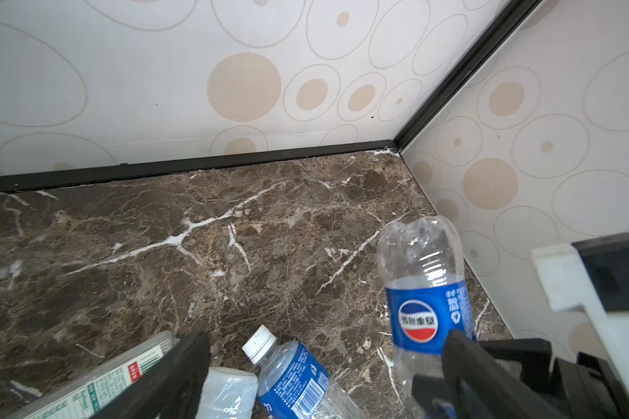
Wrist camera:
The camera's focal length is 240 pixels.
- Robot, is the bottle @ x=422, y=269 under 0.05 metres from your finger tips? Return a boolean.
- false
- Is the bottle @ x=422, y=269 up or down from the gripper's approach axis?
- down
